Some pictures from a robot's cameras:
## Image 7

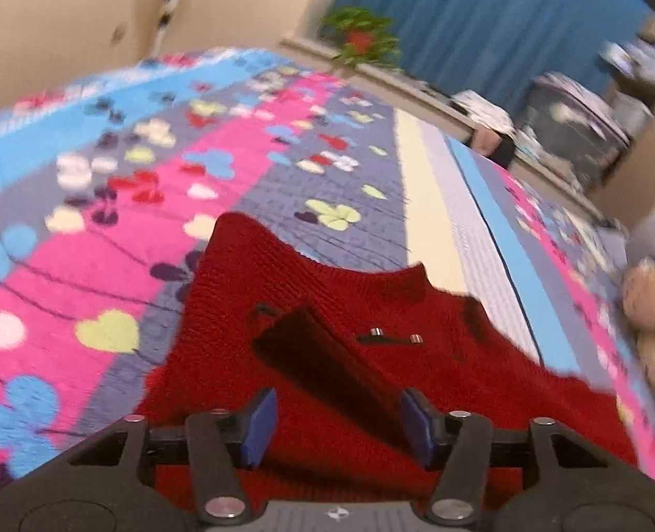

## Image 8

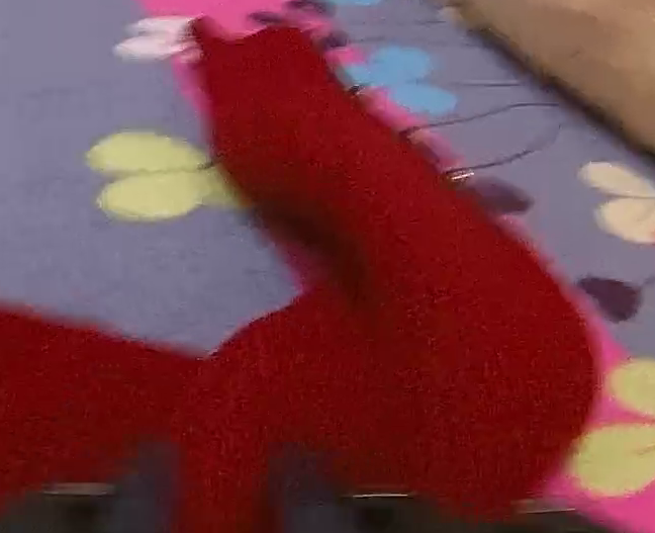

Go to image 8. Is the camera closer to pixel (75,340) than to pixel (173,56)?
yes
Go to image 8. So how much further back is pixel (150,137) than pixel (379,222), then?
roughly 0.087 metres
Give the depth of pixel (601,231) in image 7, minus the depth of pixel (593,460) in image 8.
1.107 metres
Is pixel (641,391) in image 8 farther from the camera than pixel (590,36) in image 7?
no
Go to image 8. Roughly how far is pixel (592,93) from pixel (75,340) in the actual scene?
roughly 0.320 metres
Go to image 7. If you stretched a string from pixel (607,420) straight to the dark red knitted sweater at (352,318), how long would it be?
roughly 0.305 metres
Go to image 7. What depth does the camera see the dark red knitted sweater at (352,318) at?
roughly 0.285 metres
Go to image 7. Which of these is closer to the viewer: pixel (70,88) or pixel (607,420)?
pixel (607,420)
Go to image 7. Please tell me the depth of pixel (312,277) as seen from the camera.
roughly 0.302 metres
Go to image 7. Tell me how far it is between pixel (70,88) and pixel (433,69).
roughly 2.213 metres
